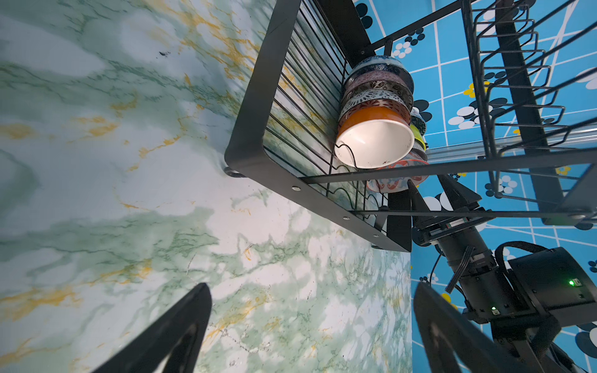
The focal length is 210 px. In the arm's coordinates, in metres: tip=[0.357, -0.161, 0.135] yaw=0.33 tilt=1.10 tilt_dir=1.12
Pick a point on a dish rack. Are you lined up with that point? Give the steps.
Dish rack: at (289, 134)
Where the gripper would land if it went straight down: (184, 265)
Error right in the picture ≈ 0.113 m
Error up in the picture ≈ 0.140 m
Picture right, in the arm's axes = (cos(yaw), sin(yaw)) = (cos(0.33), sin(0.33)) = (0.946, 0.324)
Picture up, in the arm's axes = (-sin(yaw), cos(yaw)) = (-0.324, 0.946)
Move = error right * picture right + error up * picture up = 0.113 * (0.946, 0.324) + 0.140 * (-0.324, 0.946) = (0.062, 0.169) m
Goal = tip + move = (0.357, -0.161) + (0.062, 0.169) = (0.419, 0.008) m
Distance to move = sqrt(0.062^2 + 0.169^2) = 0.180 m
Lined up (within 0.02 m)? 0.180 >= 0.02, so no
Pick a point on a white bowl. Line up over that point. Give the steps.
White bowl: at (380, 140)
Where the gripper would land if it went straight down: (184, 265)
Error right in the picture ≈ 0.258 m
Error up in the picture ≈ 0.159 m
Picture right, in the arm's axes = (cos(yaw), sin(yaw)) = (cos(0.33), sin(0.33)) = (0.946, 0.324)
Picture up, in the arm's axes = (-sin(yaw), cos(yaw)) = (-0.324, 0.946)
Move = error right * picture right + error up * picture up = 0.258 * (0.946, 0.324) + 0.159 * (-0.324, 0.946) = (0.193, 0.234) m
Goal = tip + move = (0.357, -0.161) + (0.193, 0.234) = (0.550, 0.073) m
Distance to move = sqrt(0.193^2 + 0.234^2) = 0.303 m
Lined up before moving (within 0.02 m)? 0.303 >= 0.02, so no
